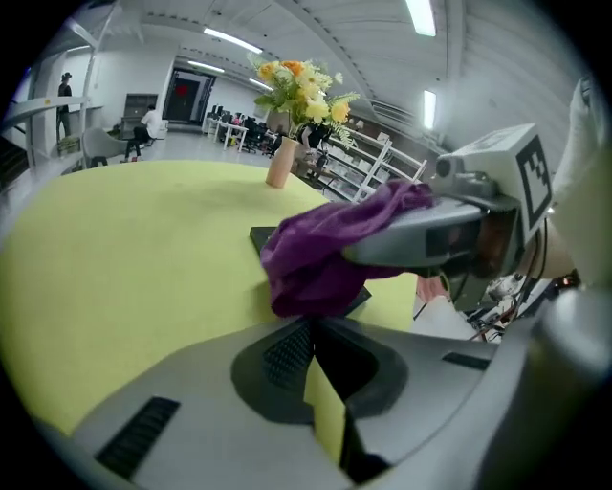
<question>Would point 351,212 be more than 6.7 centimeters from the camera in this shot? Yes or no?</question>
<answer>Yes</answer>
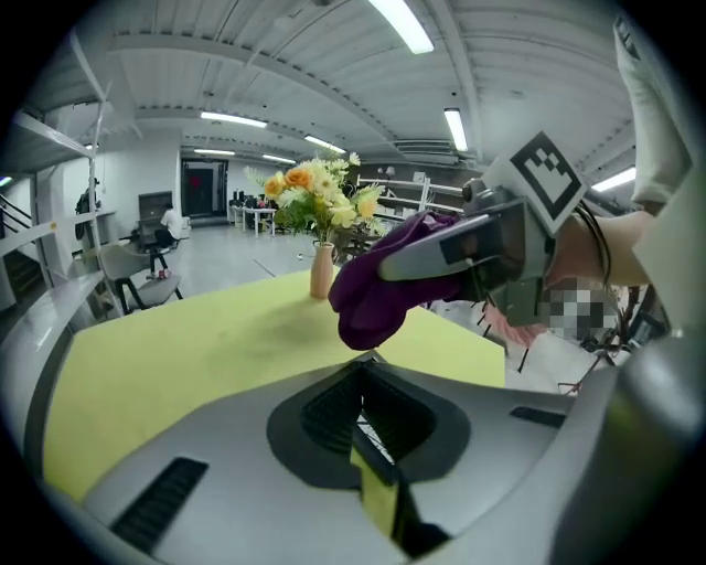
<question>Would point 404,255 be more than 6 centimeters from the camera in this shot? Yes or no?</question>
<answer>Yes</answer>
